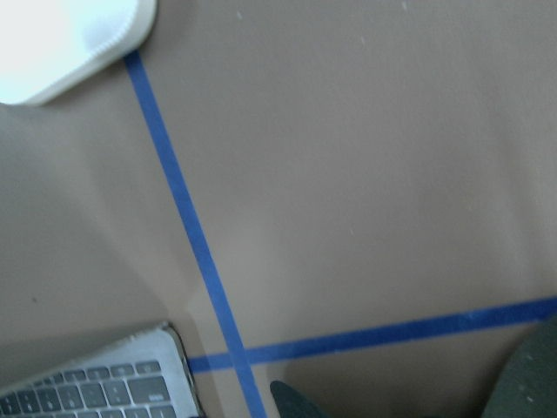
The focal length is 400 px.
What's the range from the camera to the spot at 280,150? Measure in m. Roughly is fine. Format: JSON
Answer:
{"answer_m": 0.21}
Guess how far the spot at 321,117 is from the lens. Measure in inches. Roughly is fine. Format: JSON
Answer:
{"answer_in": 8}
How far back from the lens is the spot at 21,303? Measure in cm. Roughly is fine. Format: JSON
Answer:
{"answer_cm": 27}
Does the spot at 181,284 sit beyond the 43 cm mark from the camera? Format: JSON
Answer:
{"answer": false}
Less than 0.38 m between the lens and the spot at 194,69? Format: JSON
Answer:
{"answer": true}
